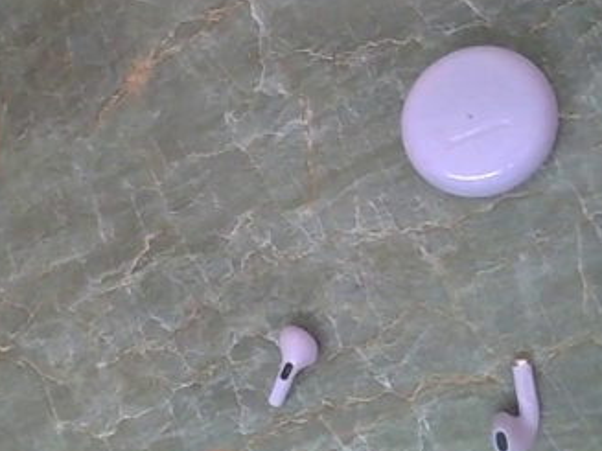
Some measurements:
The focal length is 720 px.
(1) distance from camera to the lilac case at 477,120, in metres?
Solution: approx. 0.229 metres
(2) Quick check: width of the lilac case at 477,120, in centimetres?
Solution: approx. 4.8 centimetres
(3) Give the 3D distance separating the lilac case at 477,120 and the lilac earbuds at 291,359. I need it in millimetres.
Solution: approx. 106 millimetres
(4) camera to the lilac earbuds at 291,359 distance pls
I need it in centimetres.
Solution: approx. 26.6 centimetres
